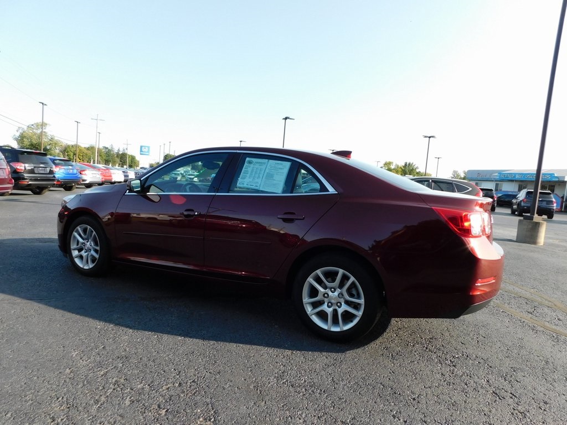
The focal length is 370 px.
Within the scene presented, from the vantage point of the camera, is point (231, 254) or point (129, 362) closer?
point (129, 362)

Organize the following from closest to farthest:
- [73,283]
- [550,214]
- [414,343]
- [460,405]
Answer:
[460,405]
[414,343]
[73,283]
[550,214]

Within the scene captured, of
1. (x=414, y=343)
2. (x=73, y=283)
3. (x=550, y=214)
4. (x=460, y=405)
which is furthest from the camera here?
(x=550, y=214)

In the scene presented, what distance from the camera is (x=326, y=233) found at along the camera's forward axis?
2887 millimetres

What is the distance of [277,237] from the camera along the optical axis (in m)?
3.07

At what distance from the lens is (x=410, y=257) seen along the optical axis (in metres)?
2.68

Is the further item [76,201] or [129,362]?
[76,201]

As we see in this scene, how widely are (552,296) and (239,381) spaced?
4.26 m

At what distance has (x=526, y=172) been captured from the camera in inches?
1729

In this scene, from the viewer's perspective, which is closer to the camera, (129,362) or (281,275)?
(129,362)

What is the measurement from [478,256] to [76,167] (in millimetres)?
19546

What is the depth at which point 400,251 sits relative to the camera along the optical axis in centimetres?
270

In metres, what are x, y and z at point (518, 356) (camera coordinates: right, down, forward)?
(1.84, 1.13, 2.88)

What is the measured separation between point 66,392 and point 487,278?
2885 millimetres

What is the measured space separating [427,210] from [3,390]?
9.60ft

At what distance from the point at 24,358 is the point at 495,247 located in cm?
361

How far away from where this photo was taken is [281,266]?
3.07 m

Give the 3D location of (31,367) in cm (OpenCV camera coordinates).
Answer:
(-162, 100, 236)

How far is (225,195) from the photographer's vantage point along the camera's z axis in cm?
343

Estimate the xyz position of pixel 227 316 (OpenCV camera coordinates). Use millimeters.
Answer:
(-511, 949, 3340)

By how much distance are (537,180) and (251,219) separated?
9.48 m

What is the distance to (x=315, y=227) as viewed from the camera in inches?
116

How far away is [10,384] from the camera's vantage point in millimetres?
2178
